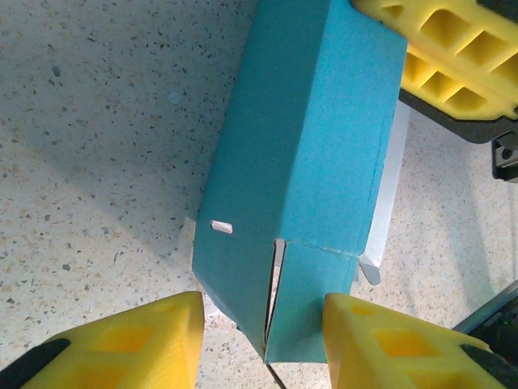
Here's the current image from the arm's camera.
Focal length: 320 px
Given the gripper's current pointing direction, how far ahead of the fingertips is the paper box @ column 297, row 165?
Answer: Approx. 15 millimetres.
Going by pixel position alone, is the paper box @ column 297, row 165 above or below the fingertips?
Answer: Above.
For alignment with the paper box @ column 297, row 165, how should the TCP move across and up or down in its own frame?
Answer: 9 millimetres to the right, then 40 millimetres up.
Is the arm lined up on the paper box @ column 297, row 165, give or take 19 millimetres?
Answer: No.
